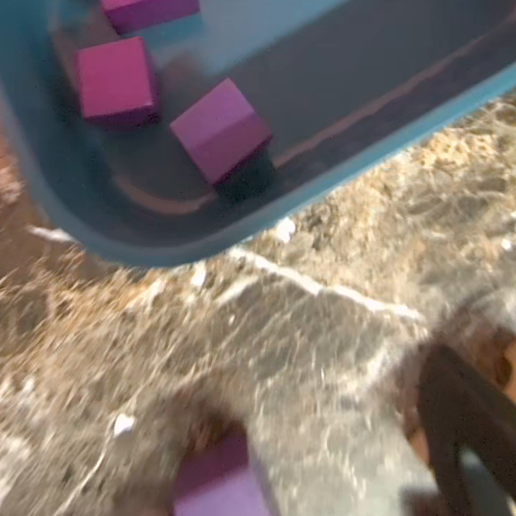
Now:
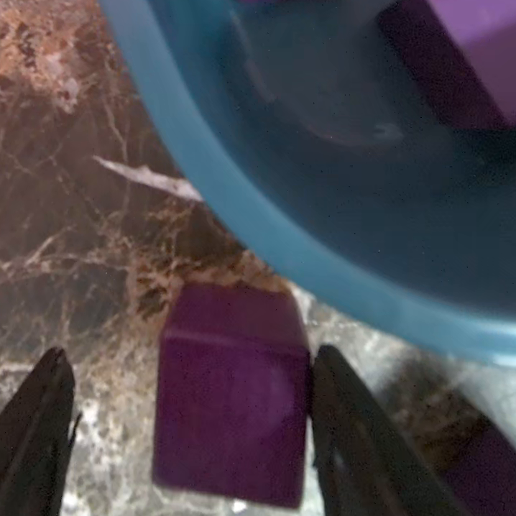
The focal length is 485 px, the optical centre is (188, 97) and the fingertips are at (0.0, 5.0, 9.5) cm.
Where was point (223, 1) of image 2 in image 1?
[96, 133]
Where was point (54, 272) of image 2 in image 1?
[6, 298]
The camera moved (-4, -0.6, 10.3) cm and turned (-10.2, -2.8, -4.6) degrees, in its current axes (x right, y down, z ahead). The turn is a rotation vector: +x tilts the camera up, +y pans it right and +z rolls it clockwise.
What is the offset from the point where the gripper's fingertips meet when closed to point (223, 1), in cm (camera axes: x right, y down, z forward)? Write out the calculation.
Match in image 1: (96, 133)
Lens distortion: small
Without the rotation = (96, 133) rotated by (10.2, 2.8, 4.6) degrees = (121, 40)
Parallax in x = 121 - 223 = -102 px
Pixels from centre = 121 - 188 = -67 px
Depth = (focal length * move right - pixels from centre * move ahead) / parallax = (485 * (-4) - (-67) * 10.3) / (-102) = (-1940 - (-690.1)) / (-102) = -1249.9 / (-102) = 12.3 cm
Right of the camera = (x - centre x) * depth / focal length = (223 - 188) * 12.3 / 485 = 0.9 cm
Down from the camera = (y - centre y) * depth / focal length = (1 - 97) * 12.3 / 485 = -2.4 cm
From the fingertips = (right, down, depth) - fingertips = (0.9, -2.4, 12.3) - (0.0, 5.0, 9.5) = (0.9, -7.4, 2.8) cm
Between the fingers? no
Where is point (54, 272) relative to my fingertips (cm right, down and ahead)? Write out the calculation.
Match in image 1: (6, 298)
Lens distortion: small, but non-square pixels can throw off triangulation
Estimated depth ~ 12.8 cm
Right of the camera ~ -3.5 cm
Down from the camera ~ 4.3 cm
From the fingertips = (right, down, depth) - fingertips = (-3.5, 4.3, 12.8) - (0.0, 5.0, 9.5) = (-3.5, -0.7, 3.3) cm
Between the fingers? no
